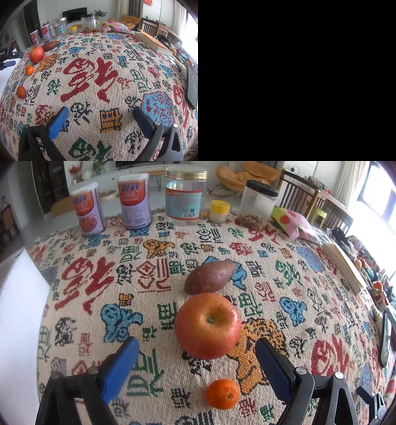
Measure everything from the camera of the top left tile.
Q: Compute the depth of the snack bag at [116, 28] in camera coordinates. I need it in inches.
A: roughly 13 inches
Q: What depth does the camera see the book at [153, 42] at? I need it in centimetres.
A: roughly 23 centimetres
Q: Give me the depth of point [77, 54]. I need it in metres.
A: roughly 0.19 metres
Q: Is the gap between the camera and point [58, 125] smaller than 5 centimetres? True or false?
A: false
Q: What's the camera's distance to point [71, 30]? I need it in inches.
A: roughly 14 inches
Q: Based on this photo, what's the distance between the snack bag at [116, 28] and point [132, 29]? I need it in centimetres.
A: roughly 203 centimetres
